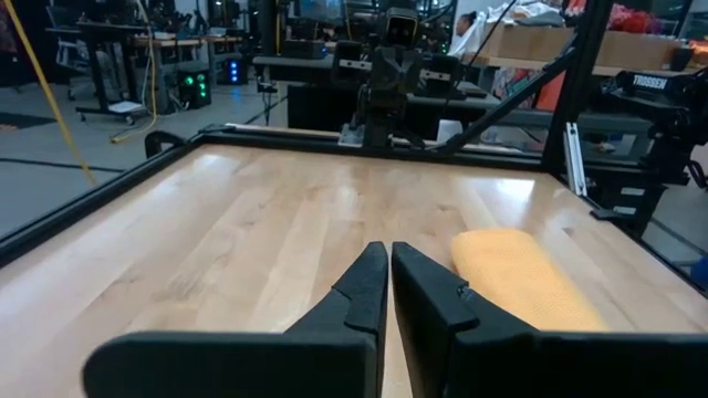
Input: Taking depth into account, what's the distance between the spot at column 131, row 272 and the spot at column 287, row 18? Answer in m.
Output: 1.011 m
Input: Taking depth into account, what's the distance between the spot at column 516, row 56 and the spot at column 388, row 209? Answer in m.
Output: 2.218 m
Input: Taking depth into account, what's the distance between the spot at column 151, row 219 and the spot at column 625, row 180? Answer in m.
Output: 0.879 m
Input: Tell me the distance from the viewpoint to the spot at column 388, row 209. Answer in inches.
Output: 21.0 in
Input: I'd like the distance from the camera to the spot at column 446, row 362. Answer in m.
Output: 0.066 m
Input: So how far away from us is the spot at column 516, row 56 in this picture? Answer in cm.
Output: 228.7 cm
